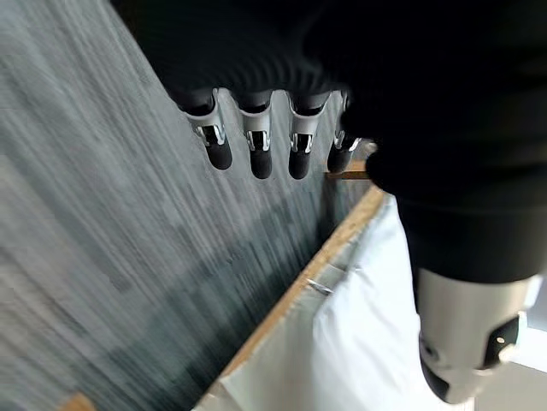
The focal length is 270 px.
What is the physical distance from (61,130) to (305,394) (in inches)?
25.88

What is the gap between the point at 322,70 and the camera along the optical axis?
0.07 metres

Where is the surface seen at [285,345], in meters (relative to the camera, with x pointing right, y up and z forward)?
(0.011, -0.245, 0.527)

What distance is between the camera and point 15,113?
1.458 ft

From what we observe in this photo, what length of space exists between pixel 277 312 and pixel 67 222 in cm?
46.1

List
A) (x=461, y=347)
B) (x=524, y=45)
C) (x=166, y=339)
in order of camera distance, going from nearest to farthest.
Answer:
1. (x=524, y=45)
2. (x=461, y=347)
3. (x=166, y=339)

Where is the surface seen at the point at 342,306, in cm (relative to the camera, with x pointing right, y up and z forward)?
(12.8, -17.4, 54.6)

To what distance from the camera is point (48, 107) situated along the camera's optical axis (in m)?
0.47

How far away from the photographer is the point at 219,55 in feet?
0.22

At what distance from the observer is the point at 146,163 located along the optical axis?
0.61m

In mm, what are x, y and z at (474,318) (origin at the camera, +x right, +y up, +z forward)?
(47, -23, 65)

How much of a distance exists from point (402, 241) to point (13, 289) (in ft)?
2.57

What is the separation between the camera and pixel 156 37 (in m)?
0.07

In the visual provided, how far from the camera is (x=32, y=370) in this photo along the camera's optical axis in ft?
1.70

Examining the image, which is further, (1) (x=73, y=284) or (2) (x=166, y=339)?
(2) (x=166, y=339)

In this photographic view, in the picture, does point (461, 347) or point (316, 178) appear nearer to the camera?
point (461, 347)

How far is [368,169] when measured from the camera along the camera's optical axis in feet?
0.24

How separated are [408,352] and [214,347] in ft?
1.92

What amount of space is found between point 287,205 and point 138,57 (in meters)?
0.61

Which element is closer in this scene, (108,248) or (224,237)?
(108,248)

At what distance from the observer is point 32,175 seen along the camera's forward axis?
18.69 inches

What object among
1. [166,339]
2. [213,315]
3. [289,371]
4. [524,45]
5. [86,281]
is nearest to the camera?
[524,45]

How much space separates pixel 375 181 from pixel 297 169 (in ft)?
0.39
